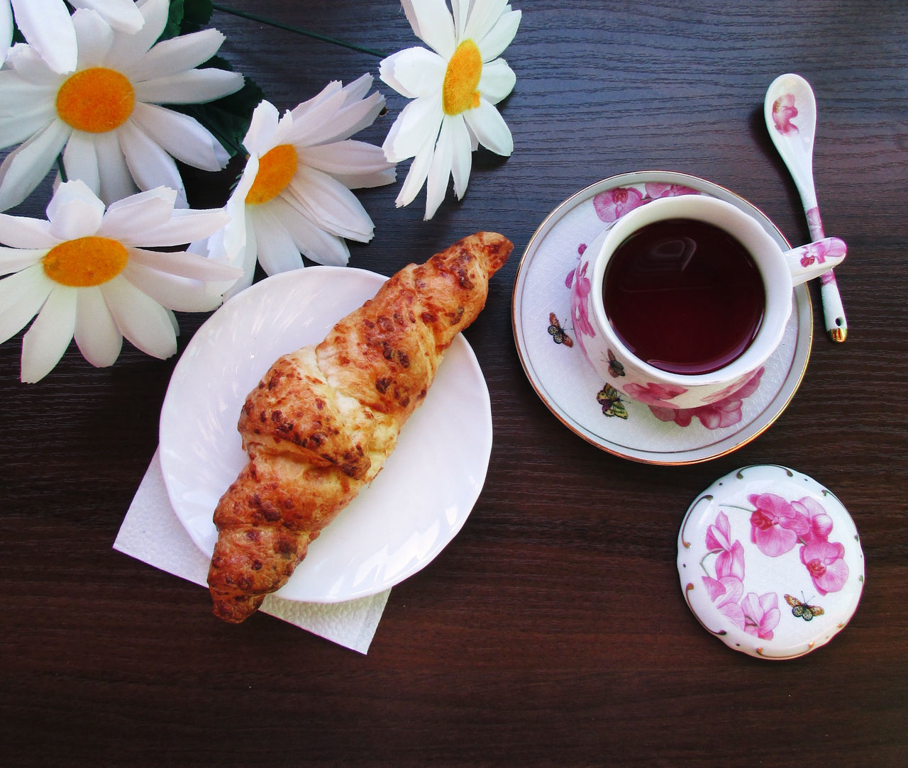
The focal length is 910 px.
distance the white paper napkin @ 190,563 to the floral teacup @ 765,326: 28 cm
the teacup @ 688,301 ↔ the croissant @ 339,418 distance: 16 cm
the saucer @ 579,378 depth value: 42 cm
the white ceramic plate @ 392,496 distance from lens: 43 cm
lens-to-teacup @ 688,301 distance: 41 cm
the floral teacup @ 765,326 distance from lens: 38 cm
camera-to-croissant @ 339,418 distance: 38 cm
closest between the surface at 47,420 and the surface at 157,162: the surface at 157,162
